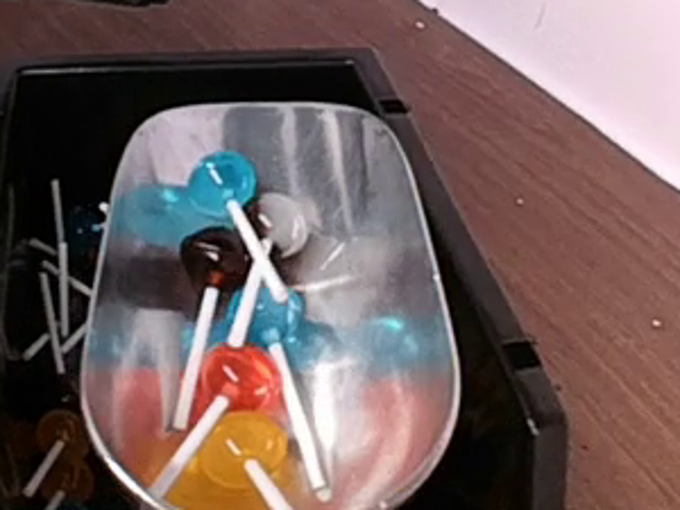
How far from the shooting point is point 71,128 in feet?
0.73

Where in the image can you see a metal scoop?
(388, 175)

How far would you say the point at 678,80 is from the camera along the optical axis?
51.0cm

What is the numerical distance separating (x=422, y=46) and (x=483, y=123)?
9.7 cm

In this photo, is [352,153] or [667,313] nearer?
[352,153]

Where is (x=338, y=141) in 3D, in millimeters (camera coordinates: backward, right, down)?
(-175, 0, -26)

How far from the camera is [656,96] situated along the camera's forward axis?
528 mm

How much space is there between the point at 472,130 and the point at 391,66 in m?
0.08

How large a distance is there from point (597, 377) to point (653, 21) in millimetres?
280

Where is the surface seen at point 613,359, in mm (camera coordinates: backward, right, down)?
(-385, 143, 57)

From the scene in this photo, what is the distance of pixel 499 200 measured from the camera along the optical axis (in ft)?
1.49

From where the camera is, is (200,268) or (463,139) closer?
(200,268)

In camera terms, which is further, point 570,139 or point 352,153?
point 570,139

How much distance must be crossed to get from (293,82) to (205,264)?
0.09 meters

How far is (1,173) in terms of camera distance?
0.573ft

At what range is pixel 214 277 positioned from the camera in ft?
0.53

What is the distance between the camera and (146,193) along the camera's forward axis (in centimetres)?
16.5

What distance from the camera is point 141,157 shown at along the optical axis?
6.64 inches
